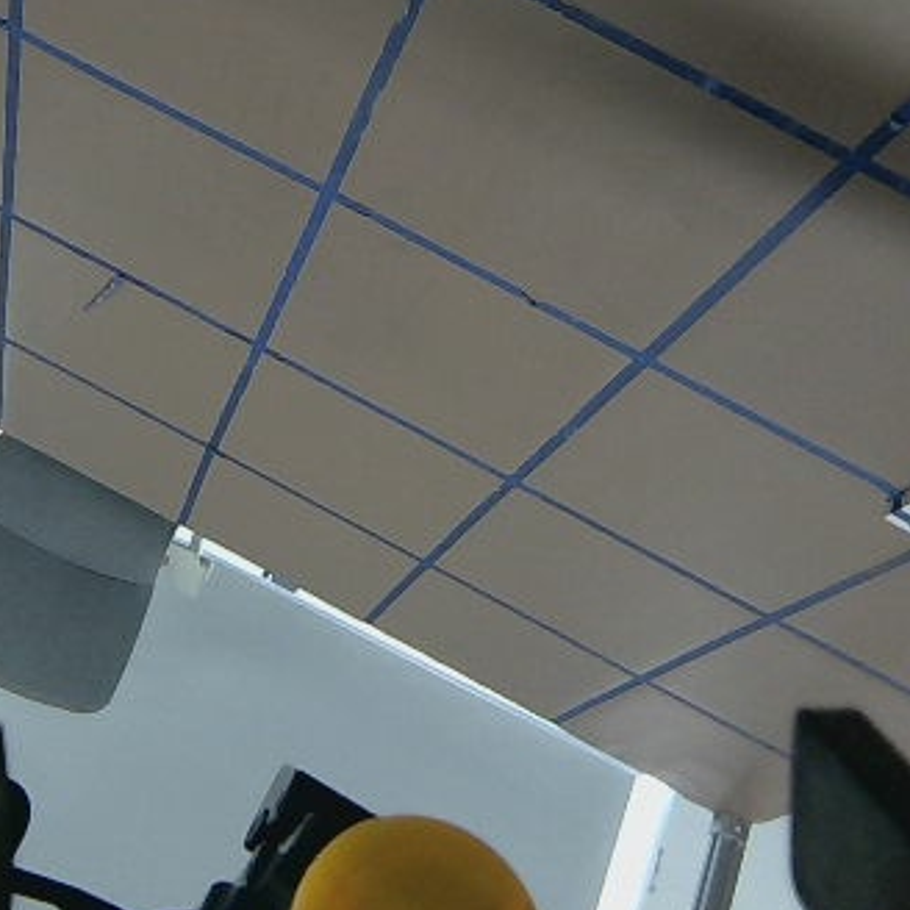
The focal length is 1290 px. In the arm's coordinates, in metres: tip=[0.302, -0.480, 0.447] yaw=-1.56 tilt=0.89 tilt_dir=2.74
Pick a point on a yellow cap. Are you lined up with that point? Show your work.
Yellow cap: pixel (398, 878)
Going straight down, the gripper lands: above the image
Error right in the image ≈ 0.002 m
Error up in the image ≈ -0.089 m
Image right, in the arm's axes = (cos(yaw), sin(yaw)) = (cos(-1.56), sin(-1.56)) = (0.011, -1.000)
Image up, in the arm's axes = (-sin(yaw), cos(yaw)) = (1.000, 0.011)
Move = error right × image right + error up × image up = 0.002 × (0.011, -1.000) + (-0.089) × (1.000, 0.011) = (-0.089, -0.003) m
Goal = tip + move = (0.302, -0.480) + (-0.089, -0.003) = (0.213, -0.483) m
Length of the move = √((-0.089)² + (-0.003)²) = 0.089 m
Lined up (within 0.02 m)? 0.089 ≥ 0.02, so no
